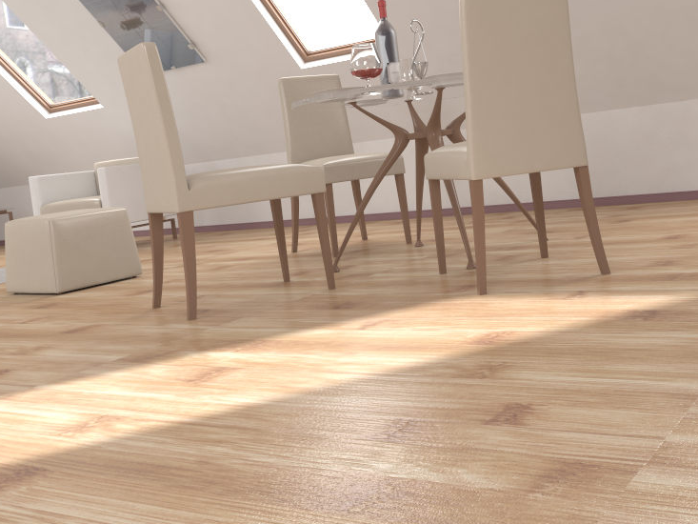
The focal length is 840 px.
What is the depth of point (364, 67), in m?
3.379
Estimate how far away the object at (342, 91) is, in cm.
358.9
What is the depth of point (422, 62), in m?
3.824
